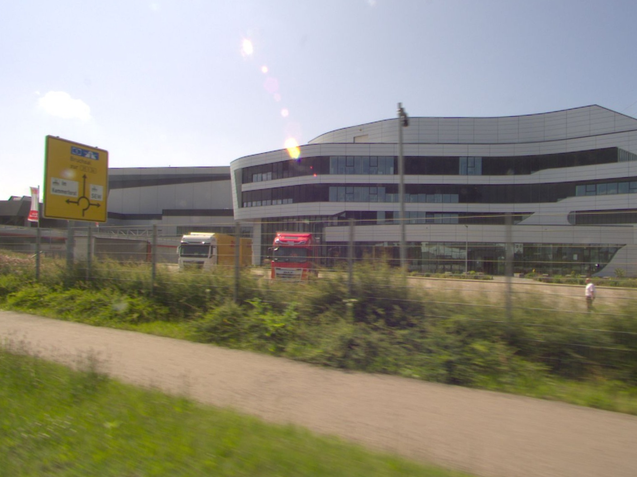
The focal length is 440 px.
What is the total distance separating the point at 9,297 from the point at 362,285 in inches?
384

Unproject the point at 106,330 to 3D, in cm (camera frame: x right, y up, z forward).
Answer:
(-388, -163, 841)

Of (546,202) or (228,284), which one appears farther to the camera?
(546,202)

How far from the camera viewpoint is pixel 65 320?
9.48 metres

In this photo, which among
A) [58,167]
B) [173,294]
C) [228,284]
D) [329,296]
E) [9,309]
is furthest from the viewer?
[58,167]

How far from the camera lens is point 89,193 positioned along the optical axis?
14.4 meters

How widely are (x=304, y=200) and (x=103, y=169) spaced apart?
5479 centimetres

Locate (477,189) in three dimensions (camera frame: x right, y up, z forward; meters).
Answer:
(23.86, 7.05, 65.13)

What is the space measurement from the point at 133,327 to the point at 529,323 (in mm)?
7013

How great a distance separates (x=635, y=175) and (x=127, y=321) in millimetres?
65284

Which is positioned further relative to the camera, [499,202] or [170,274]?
[499,202]

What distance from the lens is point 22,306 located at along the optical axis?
11.1 meters

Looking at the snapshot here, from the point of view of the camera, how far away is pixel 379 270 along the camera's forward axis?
735 cm

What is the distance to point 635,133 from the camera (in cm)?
5549

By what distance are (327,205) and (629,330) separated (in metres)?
62.7

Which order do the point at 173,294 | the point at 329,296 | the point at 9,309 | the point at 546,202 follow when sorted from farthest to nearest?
the point at 546,202 > the point at 9,309 > the point at 173,294 > the point at 329,296

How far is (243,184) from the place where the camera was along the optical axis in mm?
79599

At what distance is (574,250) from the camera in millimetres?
5462

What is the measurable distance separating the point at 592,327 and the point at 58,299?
1123 centimetres

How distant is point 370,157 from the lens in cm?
6736

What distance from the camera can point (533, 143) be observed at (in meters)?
63.2

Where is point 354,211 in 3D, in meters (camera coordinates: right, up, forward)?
(5.48, 3.95, 67.18)

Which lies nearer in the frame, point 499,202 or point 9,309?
point 9,309
